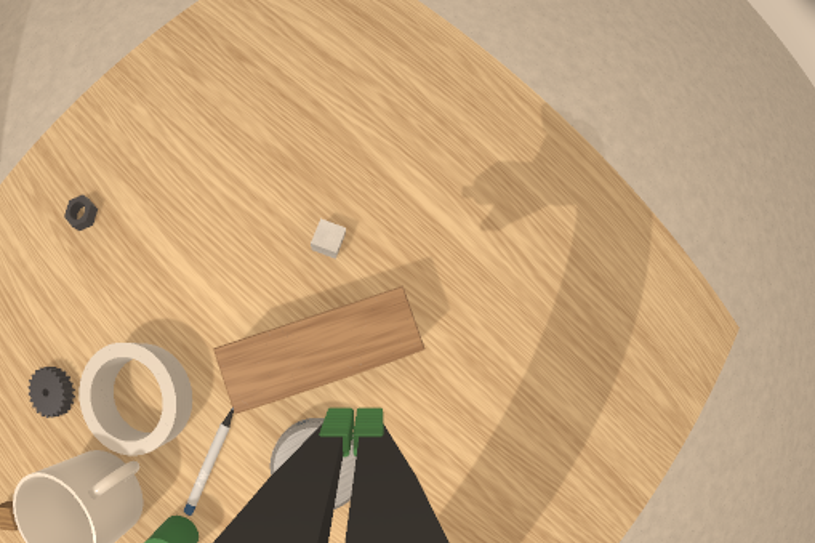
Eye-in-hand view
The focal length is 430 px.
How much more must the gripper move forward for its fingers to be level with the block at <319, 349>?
Approximately 18 centimeters.
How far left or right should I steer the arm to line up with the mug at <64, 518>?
31 centimeters left.
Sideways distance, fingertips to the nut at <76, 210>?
32 centimeters left.
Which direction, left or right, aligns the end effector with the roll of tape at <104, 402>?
Left.
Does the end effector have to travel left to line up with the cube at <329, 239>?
Yes.
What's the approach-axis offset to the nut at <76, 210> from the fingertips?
Approximately 24 centimeters.
